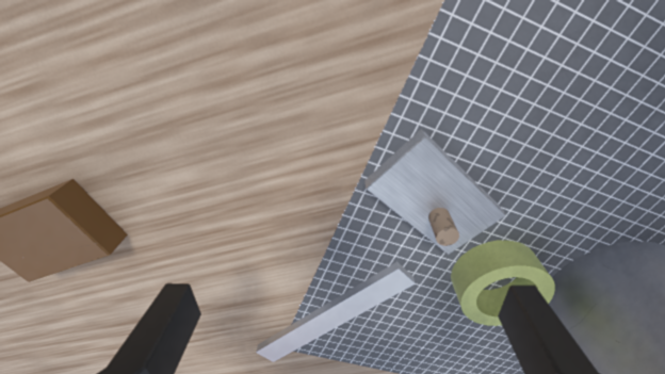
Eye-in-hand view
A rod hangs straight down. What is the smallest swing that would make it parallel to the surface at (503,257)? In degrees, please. about 0°
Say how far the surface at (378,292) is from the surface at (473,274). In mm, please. about 54 mm
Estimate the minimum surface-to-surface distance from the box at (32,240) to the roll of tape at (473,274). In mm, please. about 181 mm
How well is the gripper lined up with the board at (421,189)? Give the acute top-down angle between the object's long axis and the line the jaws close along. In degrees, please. about 43°
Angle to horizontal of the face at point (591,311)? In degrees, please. about 89°
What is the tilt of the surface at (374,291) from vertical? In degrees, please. about 89°
